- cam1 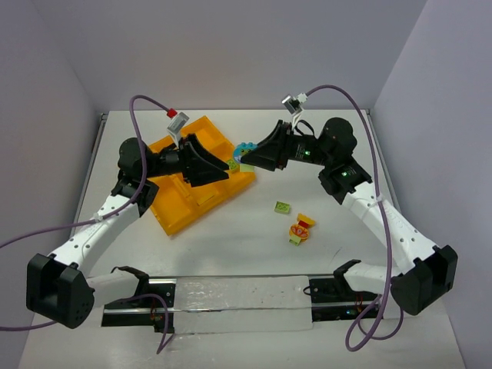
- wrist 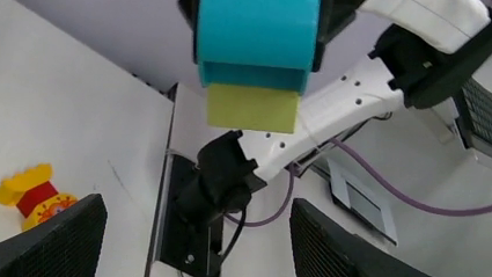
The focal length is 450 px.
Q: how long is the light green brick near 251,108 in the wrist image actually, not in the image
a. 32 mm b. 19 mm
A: a
